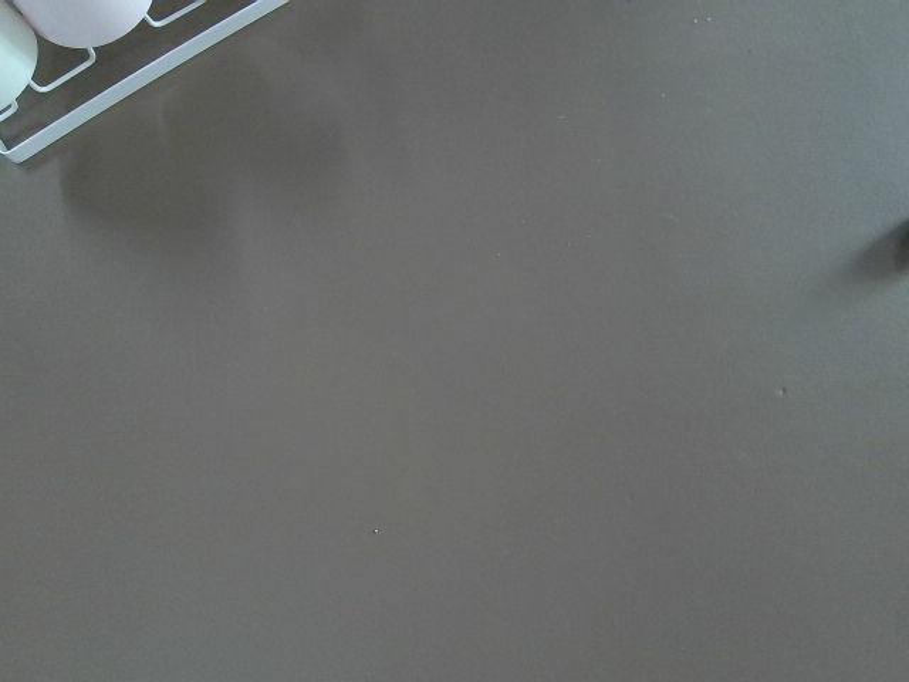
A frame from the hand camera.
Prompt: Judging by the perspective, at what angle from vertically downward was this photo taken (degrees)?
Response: 9

